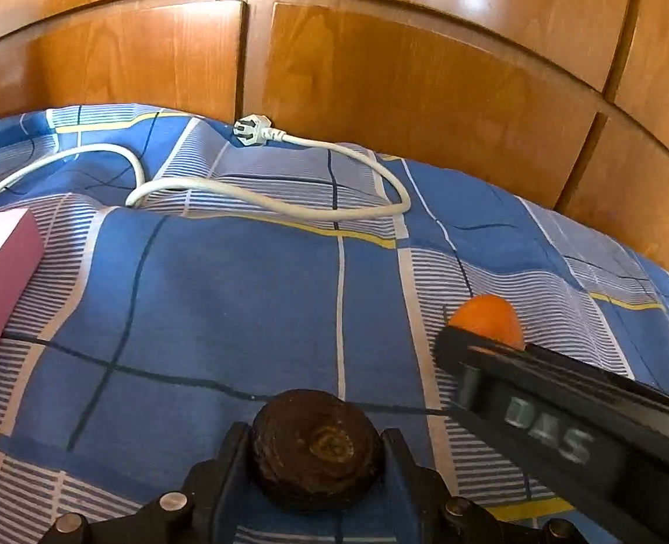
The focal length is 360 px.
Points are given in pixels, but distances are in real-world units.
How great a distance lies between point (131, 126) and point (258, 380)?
0.288 m

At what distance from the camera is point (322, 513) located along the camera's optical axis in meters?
0.092

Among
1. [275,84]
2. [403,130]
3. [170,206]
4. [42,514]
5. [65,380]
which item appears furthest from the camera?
[403,130]

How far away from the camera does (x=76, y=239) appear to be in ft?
0.504

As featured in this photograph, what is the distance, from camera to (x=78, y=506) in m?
0.071

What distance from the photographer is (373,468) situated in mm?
92

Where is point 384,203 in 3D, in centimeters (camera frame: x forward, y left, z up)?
(24.1, -3.4, 4.7)

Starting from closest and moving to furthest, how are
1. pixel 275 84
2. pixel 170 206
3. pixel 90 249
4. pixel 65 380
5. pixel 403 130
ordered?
pixel 65 380, pixel 90 249, pixel 170 206, pixel 275 84, pixel 403 130

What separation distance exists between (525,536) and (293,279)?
0.137 m

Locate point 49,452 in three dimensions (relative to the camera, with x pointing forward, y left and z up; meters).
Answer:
(0.080, 0.097, -0.056)

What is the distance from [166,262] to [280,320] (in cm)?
6.1

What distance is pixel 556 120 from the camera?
31.8cm

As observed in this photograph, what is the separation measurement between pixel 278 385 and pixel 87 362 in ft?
0.253

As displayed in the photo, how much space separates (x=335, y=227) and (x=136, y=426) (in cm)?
14.5

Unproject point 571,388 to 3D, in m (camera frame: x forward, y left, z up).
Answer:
(0.055, -0.046, -0.019)

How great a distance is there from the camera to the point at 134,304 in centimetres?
13.7

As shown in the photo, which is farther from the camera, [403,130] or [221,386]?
[403,130]

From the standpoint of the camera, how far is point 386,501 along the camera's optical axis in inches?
3.86

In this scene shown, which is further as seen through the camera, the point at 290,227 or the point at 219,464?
the point at 290,227

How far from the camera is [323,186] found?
0.232 m

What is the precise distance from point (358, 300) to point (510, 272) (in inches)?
4.76

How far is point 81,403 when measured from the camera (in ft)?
0.324

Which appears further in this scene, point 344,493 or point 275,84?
point 275,84
